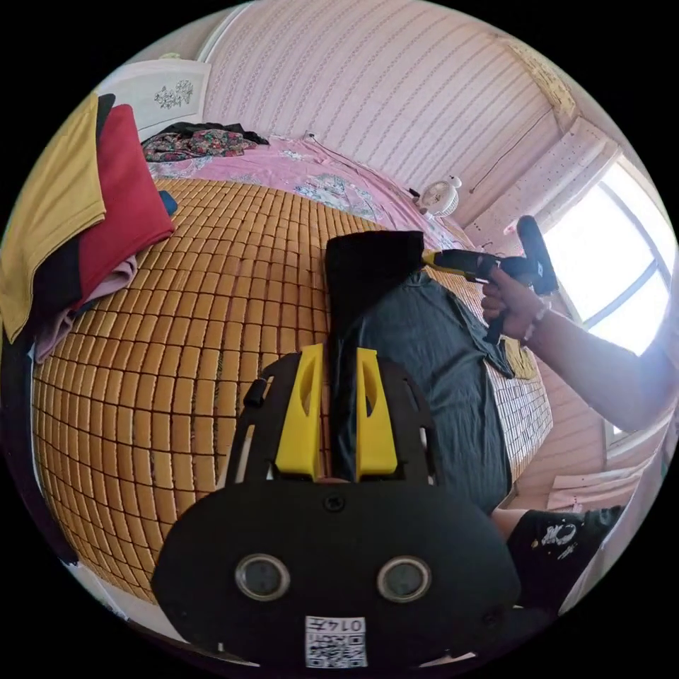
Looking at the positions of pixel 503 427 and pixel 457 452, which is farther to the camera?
pixel 503 427

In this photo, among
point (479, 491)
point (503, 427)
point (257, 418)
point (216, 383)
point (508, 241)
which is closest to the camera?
point (257, 418)

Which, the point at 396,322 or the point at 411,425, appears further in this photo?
the point at 396,322

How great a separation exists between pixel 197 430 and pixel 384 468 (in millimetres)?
230

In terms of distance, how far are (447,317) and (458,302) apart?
0.125 meters

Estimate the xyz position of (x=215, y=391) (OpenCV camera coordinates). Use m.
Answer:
(-0.158, 0.055, 0.216)

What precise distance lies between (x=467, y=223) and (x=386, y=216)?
1795 mm

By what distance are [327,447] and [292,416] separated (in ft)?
0.671

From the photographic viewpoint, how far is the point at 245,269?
31.3 cm

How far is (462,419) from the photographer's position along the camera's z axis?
1.301 feet

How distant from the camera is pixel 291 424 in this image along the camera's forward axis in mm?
74

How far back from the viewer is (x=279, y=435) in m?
0.070

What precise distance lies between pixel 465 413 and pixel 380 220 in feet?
2.381

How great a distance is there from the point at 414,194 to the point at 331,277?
1.492 metres

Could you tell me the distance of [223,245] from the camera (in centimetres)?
31.2

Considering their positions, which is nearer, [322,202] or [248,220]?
[248,220]

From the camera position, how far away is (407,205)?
971mm

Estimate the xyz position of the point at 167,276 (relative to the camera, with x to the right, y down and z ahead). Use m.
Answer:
(-0.285, -0.114, 0.240)

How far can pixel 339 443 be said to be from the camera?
25.5cm

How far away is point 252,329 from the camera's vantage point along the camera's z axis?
0.901ft

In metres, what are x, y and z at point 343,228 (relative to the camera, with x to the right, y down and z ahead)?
(0.003, -0.344, 0.522)

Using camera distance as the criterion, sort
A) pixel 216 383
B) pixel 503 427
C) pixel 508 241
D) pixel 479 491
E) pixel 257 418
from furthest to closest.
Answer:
pixel 508 241
pixel 503 427
pixel 479 491
pixel 216 383
pixel 257 418

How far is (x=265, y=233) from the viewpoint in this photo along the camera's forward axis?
1.224 ft
